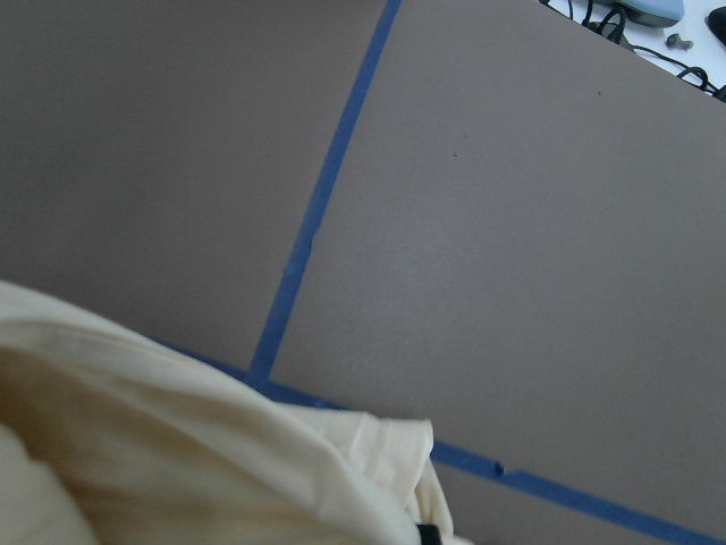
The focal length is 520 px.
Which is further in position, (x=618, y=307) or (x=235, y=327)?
(x=618, y=307)

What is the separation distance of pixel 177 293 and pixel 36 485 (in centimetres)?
9.3

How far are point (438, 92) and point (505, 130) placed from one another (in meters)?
0.055

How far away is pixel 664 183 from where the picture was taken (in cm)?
41.4

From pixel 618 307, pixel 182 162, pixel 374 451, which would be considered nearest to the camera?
pixel 374 451

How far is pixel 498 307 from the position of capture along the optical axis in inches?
12.03

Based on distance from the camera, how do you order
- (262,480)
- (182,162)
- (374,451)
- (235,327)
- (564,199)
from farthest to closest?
(564,199)
(182,162)
(235,327)
(374,451)
(262,480)

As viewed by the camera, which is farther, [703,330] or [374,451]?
[703,330]

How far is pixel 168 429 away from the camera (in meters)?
0.200

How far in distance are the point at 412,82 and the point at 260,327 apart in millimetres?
211

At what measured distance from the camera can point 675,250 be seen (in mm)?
382

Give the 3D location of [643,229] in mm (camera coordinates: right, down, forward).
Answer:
(203, -30, 380)

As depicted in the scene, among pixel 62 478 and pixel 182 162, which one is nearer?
pixel 62 478

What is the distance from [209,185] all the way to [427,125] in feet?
0.504

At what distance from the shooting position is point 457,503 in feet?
0.810

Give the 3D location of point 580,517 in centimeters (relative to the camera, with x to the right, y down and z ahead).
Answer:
(10.9, 12.5, 26.5)

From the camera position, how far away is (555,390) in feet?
0.965

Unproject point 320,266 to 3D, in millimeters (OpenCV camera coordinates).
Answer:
(-23, -2, 277)

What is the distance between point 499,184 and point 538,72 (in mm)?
133

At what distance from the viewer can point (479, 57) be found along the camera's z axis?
0.402 metres

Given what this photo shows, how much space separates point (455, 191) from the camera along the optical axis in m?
0.333

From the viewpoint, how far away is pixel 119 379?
21.0 cm

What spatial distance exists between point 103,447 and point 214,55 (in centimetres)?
22.9
